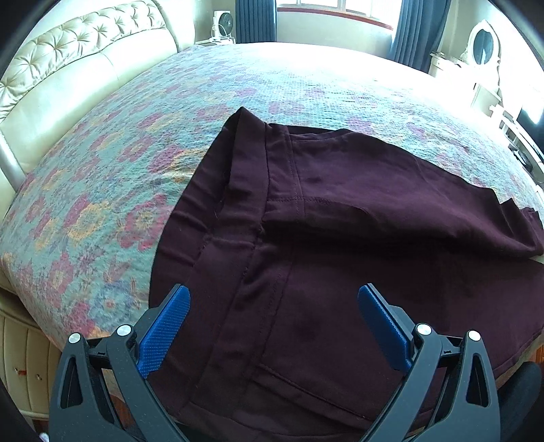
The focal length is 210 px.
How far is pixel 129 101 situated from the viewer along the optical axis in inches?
18.38

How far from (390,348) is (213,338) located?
12.6cm

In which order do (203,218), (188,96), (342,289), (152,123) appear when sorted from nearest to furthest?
(342,289) < (203,218) < (152,123) < (188,96)

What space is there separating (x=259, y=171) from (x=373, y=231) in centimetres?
13.9

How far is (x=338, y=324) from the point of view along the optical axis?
149mm

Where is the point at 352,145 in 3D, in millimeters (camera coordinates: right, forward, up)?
(111, 263, 117)

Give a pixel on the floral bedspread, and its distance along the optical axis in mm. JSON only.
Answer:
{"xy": [119, 177], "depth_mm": 254}

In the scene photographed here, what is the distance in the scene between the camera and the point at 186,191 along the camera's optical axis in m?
0.206

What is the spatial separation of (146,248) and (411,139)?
451mm

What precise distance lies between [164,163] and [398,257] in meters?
0.321

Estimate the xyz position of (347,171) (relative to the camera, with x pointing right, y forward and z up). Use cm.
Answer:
(9.3, 24.4, 7.1)

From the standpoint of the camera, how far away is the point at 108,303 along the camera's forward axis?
0.501 feet

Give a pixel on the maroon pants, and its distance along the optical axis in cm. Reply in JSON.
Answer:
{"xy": [340, 211], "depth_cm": 18.9}

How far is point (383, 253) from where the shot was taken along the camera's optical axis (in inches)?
7.17

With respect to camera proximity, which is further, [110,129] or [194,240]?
[110,129]

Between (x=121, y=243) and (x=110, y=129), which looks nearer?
(x=121, y=243)

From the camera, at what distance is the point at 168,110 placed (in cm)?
37.4

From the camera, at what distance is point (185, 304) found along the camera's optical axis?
0.108 metres

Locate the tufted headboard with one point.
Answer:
[68, 68]

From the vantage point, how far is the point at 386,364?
0.411ft
